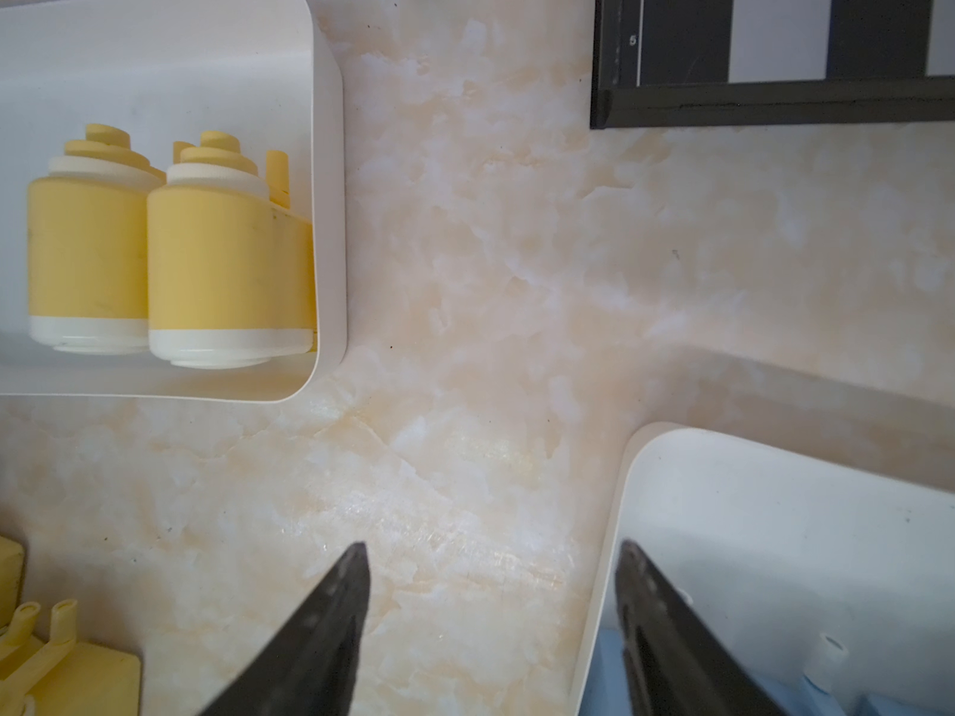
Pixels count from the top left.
| horizontal and vertical TCP correction for the white storage box @ (160, 68) | 20 cm left, 12 cm up |
| the white storage box @ (160, 68) depth along approach from the jaw tips | 22 cm |
